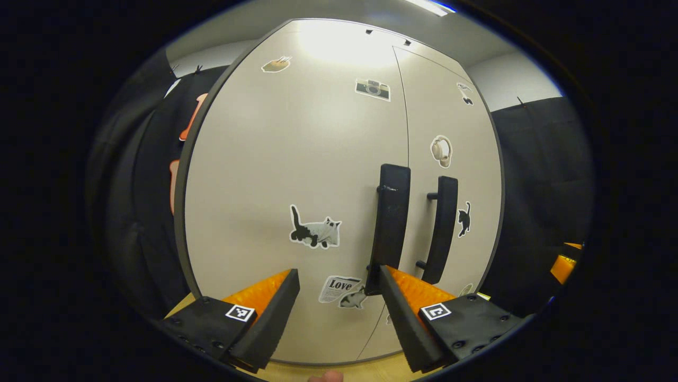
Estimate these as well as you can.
more distant of point column 478, row 236 / point column 297, row 67 = point column 478, row 236
direct distance point column 297, row 67–point column 413, row 121 (millimetres) = 187
foreground pick, point column 368, row 146 vs point column 479, row 232 = point column 368, row 146
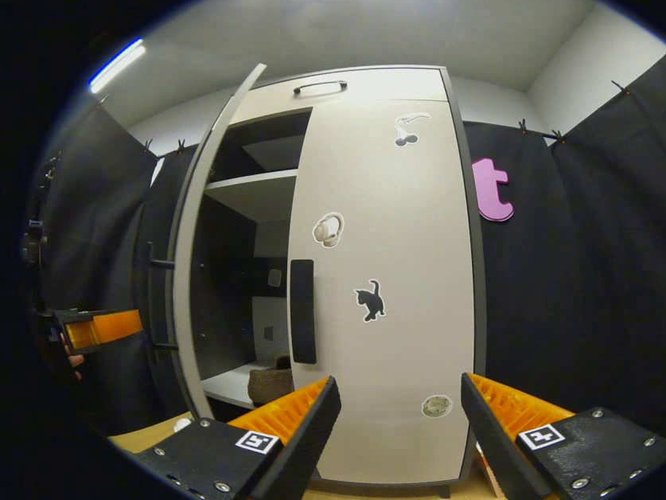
more distant of point column 306, row 161 / point column 434, row 179 = point column 306, row 161
direct distance point column 434, row 179–point column 306, row 161 (millimetres) = 201
foreground pick, point column 514, row 241 vs point column 445, row 388 = point column 445, row 388
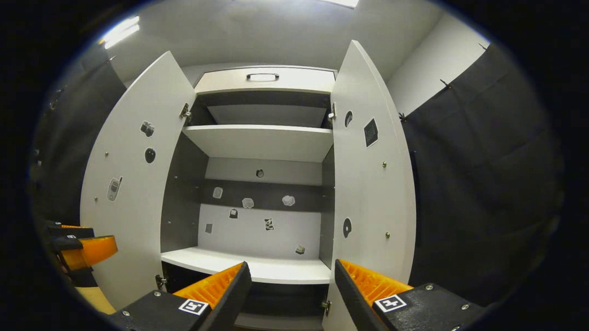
more distant of point column 330, row 235 / point column 228, row 154 = point column 228, row 154
direct distance point column 431, row 111–point column 330, row 235 (millimetres) = 1063
foreground pick, point column 356, row 130 vs point column 272, row 196 = point column 356, row 130
